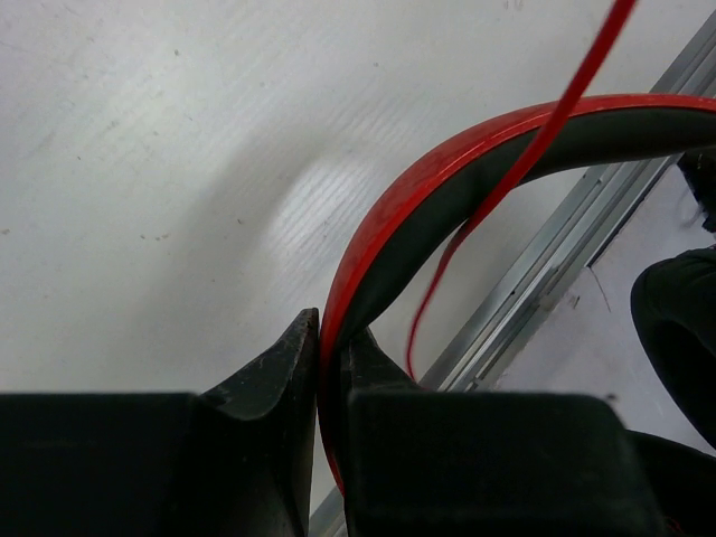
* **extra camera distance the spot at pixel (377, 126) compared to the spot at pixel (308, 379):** 114 millimeters.
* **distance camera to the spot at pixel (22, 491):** 30 millimeters.
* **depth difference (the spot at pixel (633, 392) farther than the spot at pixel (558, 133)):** 219 millimeters.
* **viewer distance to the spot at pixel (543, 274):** 267 millimeters.
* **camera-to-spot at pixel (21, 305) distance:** 174 millimeters.
